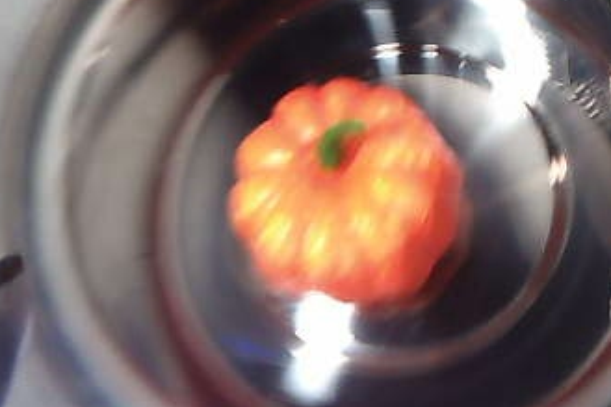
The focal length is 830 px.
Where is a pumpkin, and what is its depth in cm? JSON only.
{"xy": [344, 201], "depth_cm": 26.8}
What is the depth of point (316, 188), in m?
0.271
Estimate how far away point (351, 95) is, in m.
0.283
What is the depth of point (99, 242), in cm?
28.3
